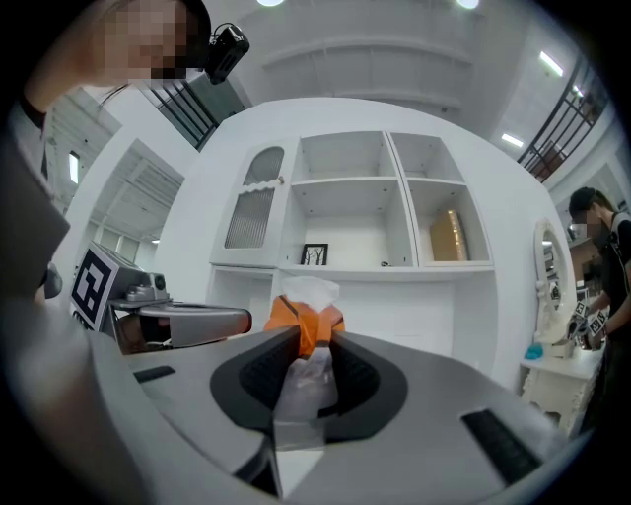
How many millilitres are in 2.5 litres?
There are 2,500 millilitres in 2.5 litres.
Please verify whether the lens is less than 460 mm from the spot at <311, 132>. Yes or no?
No
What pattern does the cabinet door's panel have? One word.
Ribbed
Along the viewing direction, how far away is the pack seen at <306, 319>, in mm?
105 mm
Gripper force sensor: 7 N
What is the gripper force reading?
The gripper force reading is 7 N.
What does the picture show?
A gripper holds an orange and white tissue-like pack in front of a white shelving unit, with people at the left and right edges.
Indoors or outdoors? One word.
Indoors
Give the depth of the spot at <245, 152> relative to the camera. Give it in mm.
1109 mm
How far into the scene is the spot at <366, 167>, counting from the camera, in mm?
724 mm
